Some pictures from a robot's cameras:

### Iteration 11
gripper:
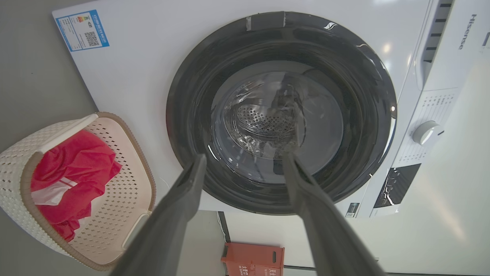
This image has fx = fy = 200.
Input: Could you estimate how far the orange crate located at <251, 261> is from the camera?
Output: 141 centimetres
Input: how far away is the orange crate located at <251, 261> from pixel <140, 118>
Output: 134 centimetres

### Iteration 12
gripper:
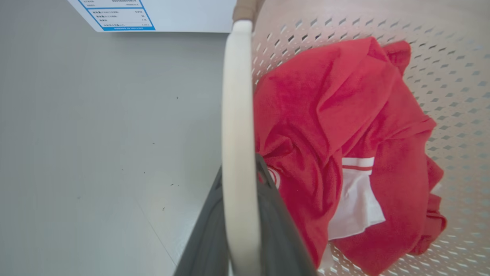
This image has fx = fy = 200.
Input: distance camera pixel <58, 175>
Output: 20 centimetres
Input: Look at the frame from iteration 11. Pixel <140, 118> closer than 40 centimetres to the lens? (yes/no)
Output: No
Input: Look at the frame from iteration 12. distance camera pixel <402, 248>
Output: 16 centimetres
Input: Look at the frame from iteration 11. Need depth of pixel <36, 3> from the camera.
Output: 37 centimetres
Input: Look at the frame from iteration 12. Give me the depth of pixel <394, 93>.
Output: 16 centimetres
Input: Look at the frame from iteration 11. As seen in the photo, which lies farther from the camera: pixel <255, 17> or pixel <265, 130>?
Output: Pixel <265, 130>
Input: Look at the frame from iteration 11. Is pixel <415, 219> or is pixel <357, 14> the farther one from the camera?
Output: Pixel <415, 219>
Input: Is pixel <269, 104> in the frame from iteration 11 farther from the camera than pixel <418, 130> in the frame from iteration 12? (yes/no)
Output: Yes
